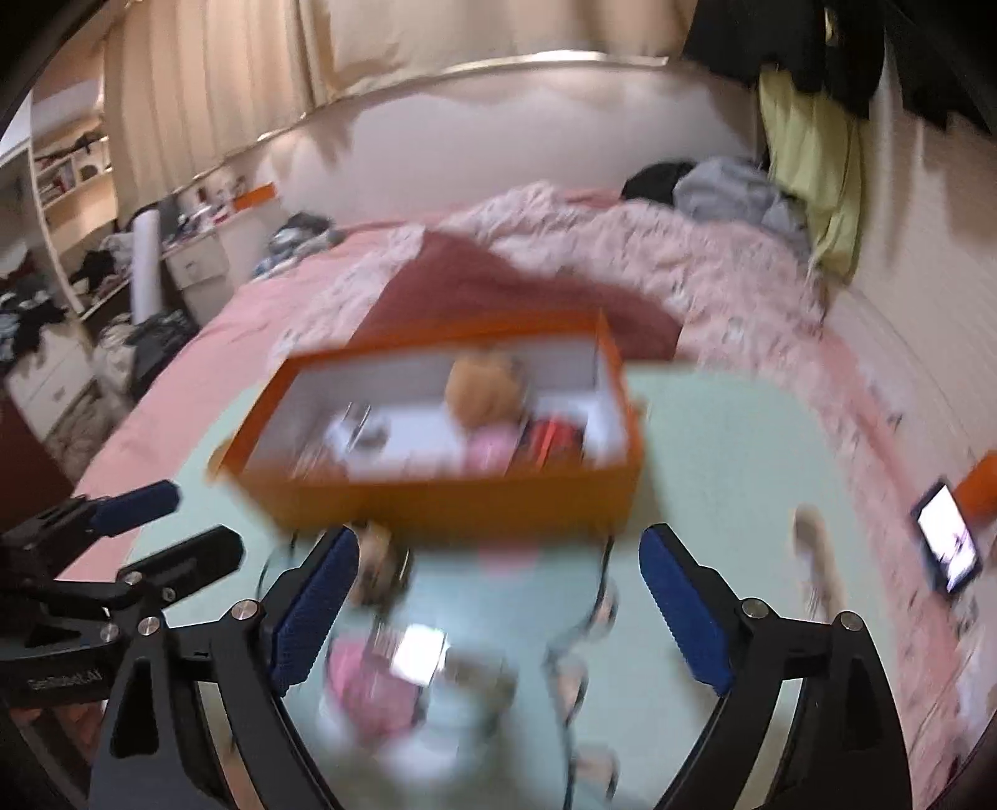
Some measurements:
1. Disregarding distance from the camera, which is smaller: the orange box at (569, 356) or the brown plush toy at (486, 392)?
The brown plush toy
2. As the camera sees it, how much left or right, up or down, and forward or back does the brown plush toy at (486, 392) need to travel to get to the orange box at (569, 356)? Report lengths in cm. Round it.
Right: 6 centimeters, up: 3 centimeters and forward: 1 centimeter
